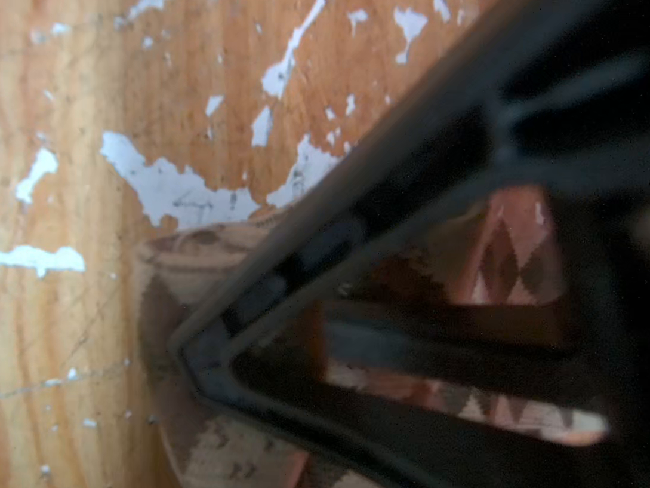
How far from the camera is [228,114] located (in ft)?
0.308

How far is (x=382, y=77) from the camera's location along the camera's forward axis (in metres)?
0.125

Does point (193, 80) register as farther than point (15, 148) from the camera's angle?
Yes

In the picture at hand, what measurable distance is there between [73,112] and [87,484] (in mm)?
75

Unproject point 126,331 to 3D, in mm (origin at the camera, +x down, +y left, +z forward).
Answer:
(18, 44, 82)

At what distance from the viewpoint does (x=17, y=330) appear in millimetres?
68

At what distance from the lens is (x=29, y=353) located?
7.0 centimetres

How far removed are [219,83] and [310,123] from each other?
0.027m

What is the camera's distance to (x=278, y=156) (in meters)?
0.104

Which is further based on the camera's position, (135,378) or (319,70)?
(319,70)

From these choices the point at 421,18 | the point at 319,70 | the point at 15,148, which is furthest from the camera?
the point at 421,18

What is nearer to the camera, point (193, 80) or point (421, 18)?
point (193, 80)

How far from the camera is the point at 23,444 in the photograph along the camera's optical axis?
70mm

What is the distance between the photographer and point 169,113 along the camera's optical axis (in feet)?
0.277

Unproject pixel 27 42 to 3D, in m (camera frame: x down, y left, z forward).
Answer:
(-0.035, 0.055, 0.066)

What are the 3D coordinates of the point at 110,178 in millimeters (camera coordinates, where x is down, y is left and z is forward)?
(-13, 45, 77)

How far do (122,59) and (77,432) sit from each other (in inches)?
2.95

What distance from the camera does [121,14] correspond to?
77 mm

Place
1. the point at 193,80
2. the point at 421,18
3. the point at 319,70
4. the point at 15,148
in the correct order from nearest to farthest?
the point at 15,148 < the point at 193,80 < the point at 319,70 < the point at 421,18

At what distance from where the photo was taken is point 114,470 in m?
0.083

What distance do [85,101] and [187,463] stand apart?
0.225 ft

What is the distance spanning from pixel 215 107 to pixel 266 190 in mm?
23
